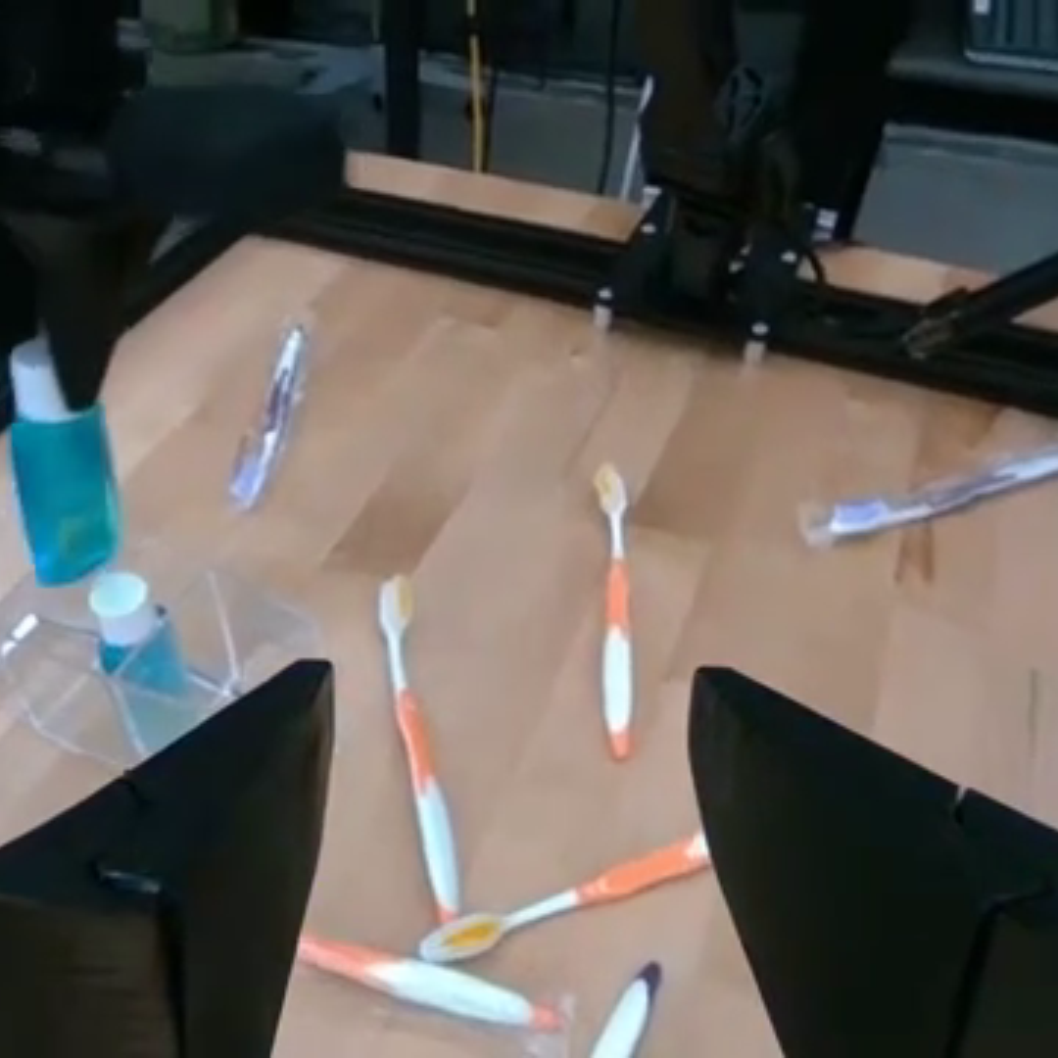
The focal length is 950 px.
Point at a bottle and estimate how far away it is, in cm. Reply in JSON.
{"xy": [63, 439], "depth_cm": 31.3}
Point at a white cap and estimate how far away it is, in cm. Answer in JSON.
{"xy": [36, 377], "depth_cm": 30.0}
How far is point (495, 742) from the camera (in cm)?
43.7
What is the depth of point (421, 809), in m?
0.408
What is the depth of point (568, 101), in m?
3.178
